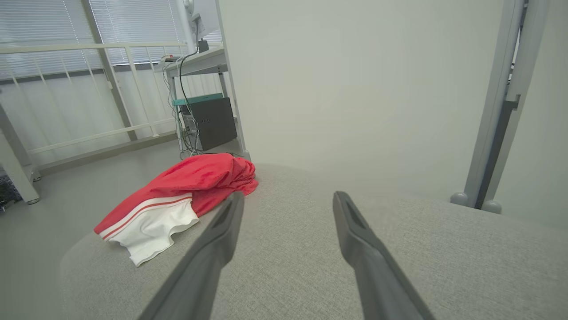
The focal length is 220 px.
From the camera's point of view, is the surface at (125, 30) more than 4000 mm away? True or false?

False.

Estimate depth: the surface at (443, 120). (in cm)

Maybe 56.5 cm.

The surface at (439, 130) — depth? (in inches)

The depth is 22.9 in.

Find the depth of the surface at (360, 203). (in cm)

Its depth is about 36.8 cm.

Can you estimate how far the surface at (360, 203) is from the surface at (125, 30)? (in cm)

About 292.1 cm, straight-line.

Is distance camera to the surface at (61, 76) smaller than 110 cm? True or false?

False.

